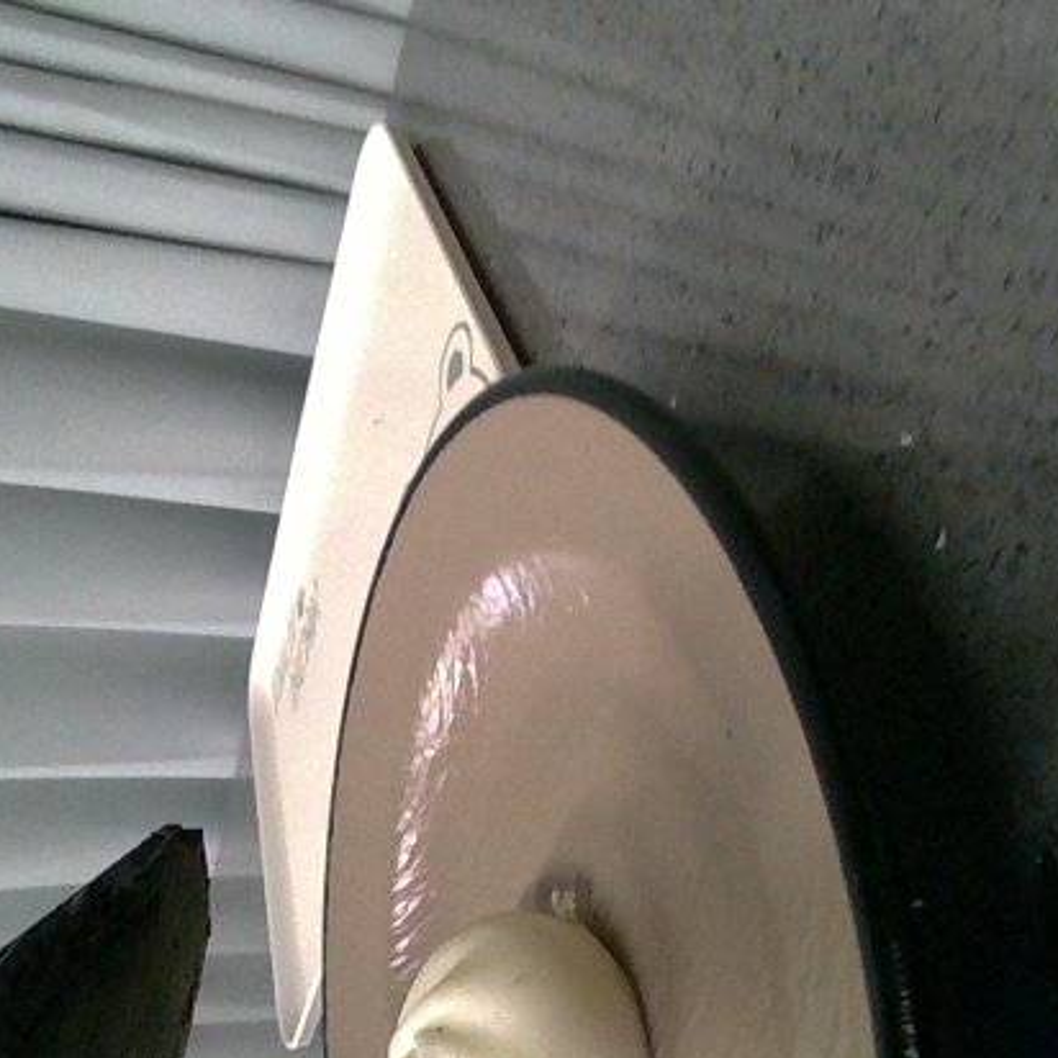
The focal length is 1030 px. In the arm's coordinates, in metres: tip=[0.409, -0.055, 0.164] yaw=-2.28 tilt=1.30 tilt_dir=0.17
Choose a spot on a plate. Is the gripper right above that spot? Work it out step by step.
Plate: at (581, 725)
Going straight down, the gripper lands at: (802, 854)
Error right in the picture ~ -0.096 m
Error up in the picture ~ 0.018 m
Picture right, in the arm's axes = (cos(yaw), sin(yaw)) = (cos(-2.28), sin(-2.28)) = (-0.651, -0.759)
Picture up, in the arm's axes = (-sin(yaw), cos(yaw)) = (0.759, -0.651)
Move = error right * picture right + error up * picture up = -0.096 * (-0.651, -0.759) + 0.018 * (0.759, -0.651) = (0.076, 0.061) m
New position = tip + move = (0.409, -0.055) + (0.076, 0.061) = (0.485, 0.006) m
Distance to move = sqrt(0.076**2 + 0.061**2) = 0.097 m
Lined up (within 0.02 m)? 0.097 >= 0.02, so no
